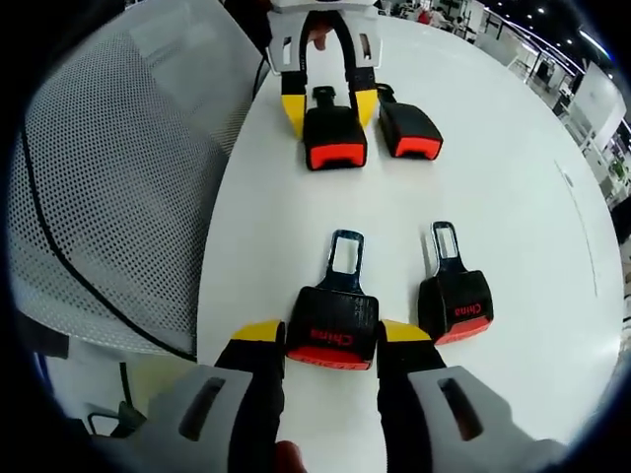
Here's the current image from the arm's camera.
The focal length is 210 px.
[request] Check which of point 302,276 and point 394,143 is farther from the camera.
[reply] Point 394,143
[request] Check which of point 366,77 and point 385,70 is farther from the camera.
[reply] Point 385,70
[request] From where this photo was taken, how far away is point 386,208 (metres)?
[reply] 0.167 m
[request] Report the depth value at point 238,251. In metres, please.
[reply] 0.151 m
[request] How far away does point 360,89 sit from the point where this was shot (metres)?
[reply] 0.154 m
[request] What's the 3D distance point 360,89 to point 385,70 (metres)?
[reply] 0.249 m
